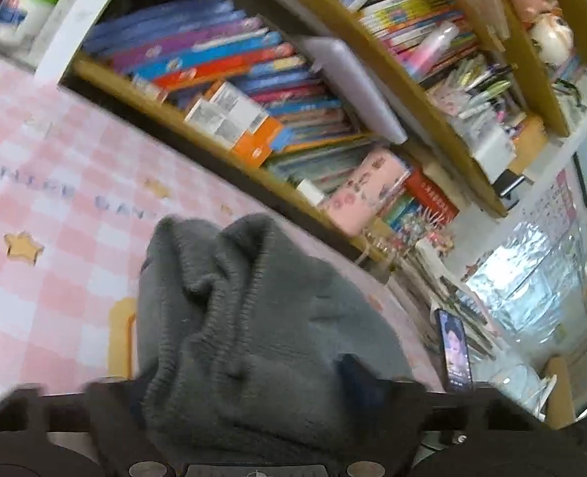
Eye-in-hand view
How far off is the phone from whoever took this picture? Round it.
about 22 in
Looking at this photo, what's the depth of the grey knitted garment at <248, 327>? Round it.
about 4 in
